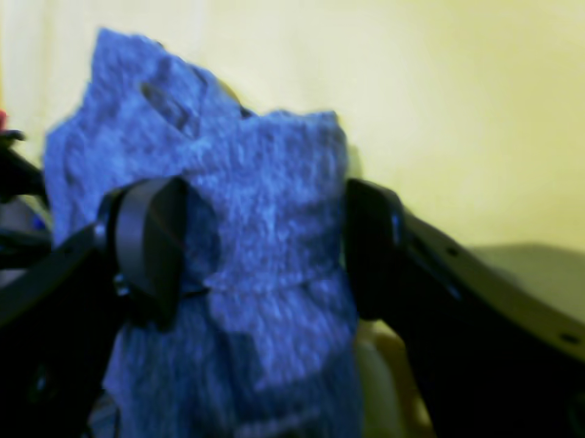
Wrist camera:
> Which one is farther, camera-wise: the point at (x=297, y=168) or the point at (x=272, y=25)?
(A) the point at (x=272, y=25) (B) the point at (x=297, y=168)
A
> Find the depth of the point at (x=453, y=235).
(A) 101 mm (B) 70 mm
A
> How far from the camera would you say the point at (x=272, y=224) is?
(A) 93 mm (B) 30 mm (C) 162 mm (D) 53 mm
A
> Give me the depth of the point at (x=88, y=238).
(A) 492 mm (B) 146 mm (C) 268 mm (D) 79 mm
D
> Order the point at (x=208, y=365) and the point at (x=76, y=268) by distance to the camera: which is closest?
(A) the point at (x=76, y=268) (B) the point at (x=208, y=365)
A
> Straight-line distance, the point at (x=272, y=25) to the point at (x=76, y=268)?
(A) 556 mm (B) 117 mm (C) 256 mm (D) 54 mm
B
